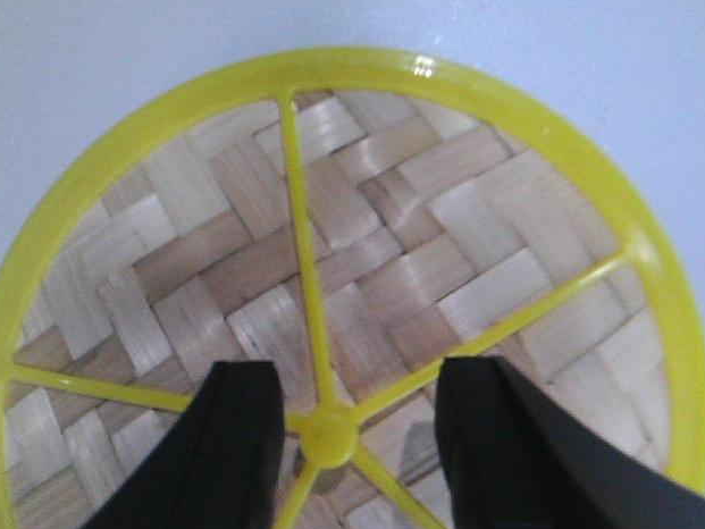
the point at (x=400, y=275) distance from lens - 16.2 cm
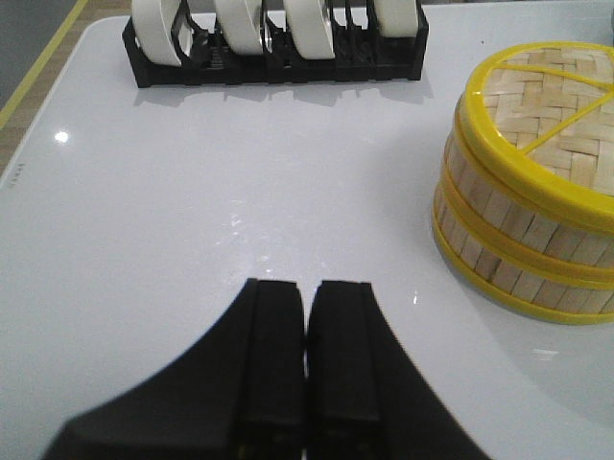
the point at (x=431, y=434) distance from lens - 7.0 cm
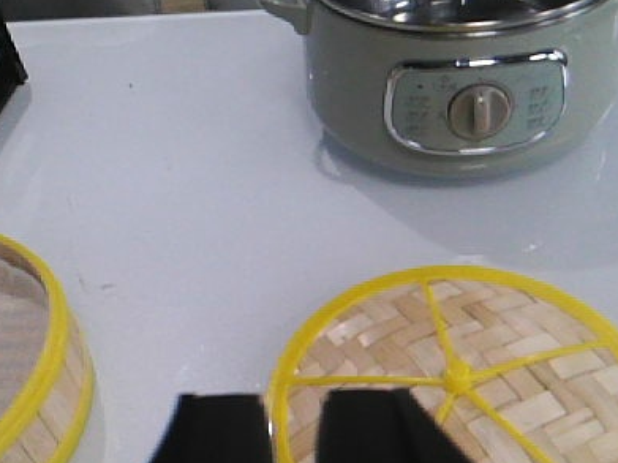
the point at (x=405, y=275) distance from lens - 51.9 cm
